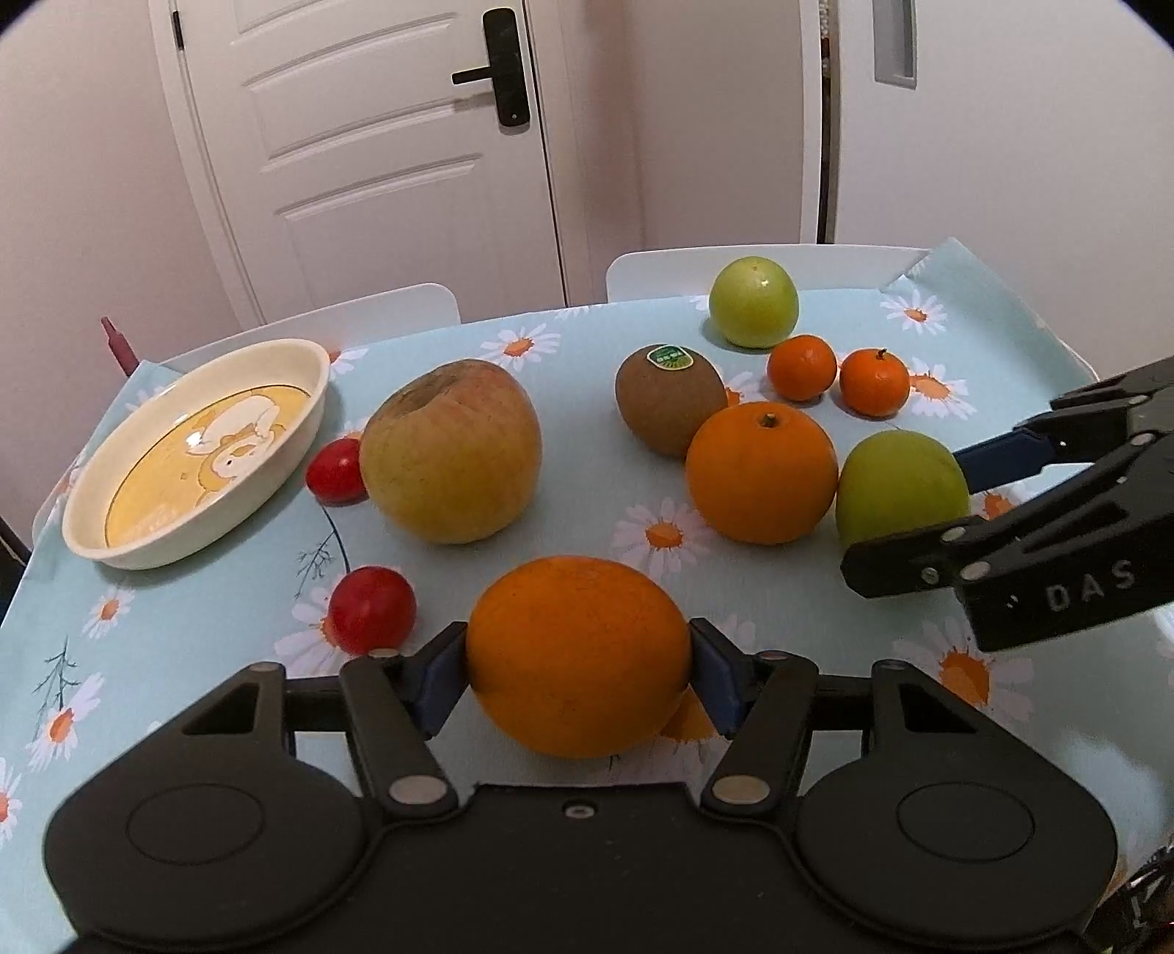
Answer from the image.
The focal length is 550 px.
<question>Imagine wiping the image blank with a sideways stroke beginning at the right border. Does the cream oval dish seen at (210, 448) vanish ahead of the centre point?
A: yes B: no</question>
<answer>B</answer>
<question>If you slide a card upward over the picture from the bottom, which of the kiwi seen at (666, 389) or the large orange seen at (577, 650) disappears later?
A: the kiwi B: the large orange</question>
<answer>A</answer>
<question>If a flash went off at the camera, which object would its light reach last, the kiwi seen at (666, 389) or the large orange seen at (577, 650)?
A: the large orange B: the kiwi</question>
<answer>B</answer>
